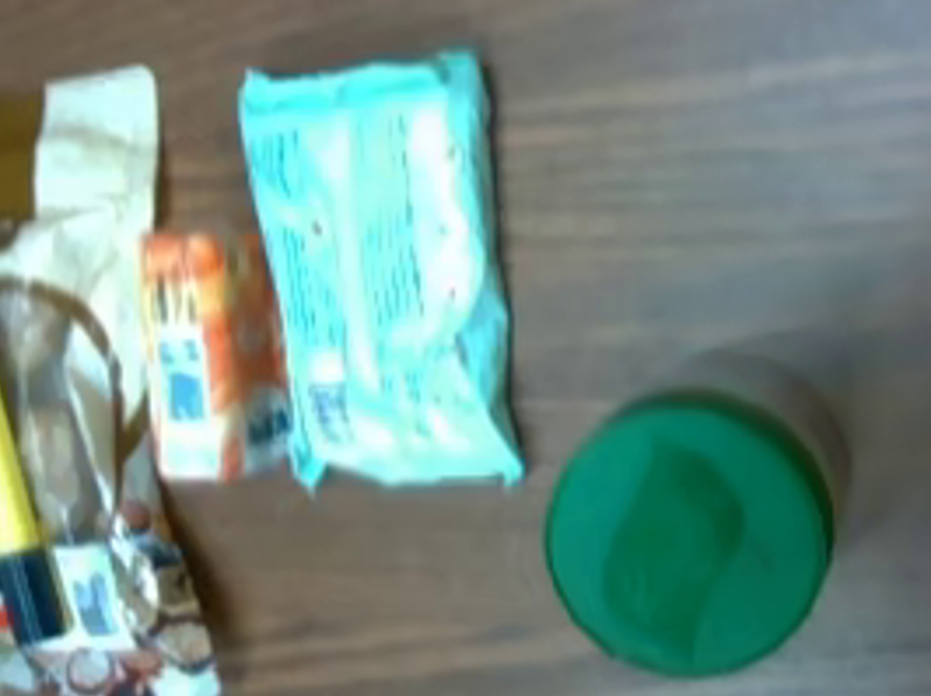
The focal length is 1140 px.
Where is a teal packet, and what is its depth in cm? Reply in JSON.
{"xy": [379, 271], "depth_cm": 33.5}
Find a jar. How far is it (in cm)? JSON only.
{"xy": [691, 533], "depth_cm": 25.8}
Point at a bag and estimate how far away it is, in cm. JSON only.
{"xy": [5, 410], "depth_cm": 39.4}
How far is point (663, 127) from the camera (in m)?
0.32
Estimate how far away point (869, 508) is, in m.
0.32
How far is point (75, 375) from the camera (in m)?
0.39
